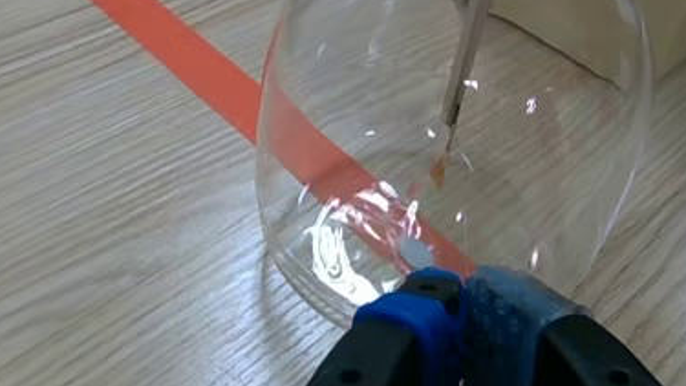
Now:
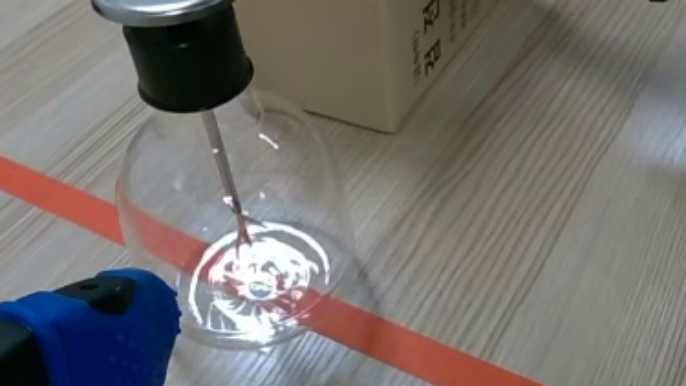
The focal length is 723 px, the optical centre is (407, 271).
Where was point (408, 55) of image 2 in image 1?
out of view
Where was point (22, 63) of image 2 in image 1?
out of view
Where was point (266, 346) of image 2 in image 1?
hidden
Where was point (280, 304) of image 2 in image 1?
hidden
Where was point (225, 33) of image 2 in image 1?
out of view
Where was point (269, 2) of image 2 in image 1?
out of view
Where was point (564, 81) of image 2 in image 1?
out of view
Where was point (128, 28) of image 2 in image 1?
out of view
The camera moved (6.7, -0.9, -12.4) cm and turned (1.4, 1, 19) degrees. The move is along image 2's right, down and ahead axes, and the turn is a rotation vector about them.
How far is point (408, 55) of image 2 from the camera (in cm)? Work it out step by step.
Match in image 1: out of view, so can't triangulate
Depth ≈ 38.5 cm
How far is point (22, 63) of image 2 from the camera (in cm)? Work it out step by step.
Match in image 1: out of view, so can't triangulate
Depth ≈ 47.4 cm
